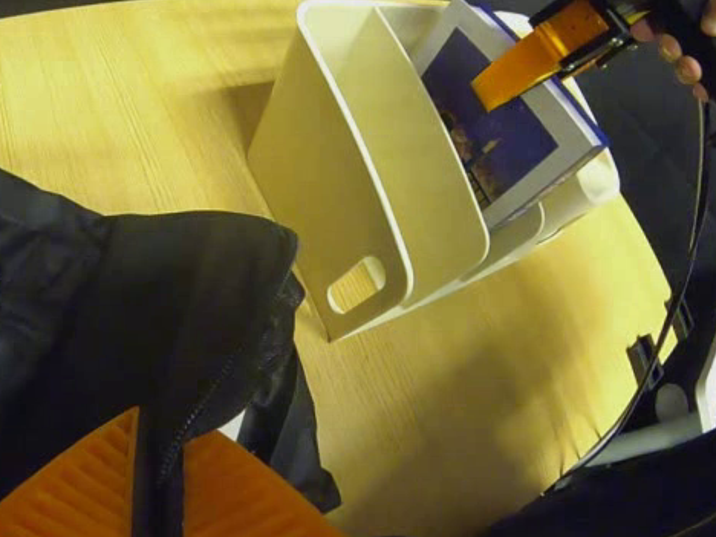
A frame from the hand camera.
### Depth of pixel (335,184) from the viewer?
about 37.8 centimetres

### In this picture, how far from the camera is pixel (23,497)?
about 7.7 centimetres

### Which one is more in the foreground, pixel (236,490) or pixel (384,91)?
pixel (236,490)

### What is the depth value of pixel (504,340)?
about 56.8 centimetres

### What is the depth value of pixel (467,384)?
about 52.1 centimetres

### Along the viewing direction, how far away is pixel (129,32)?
about 48.0 centimetres

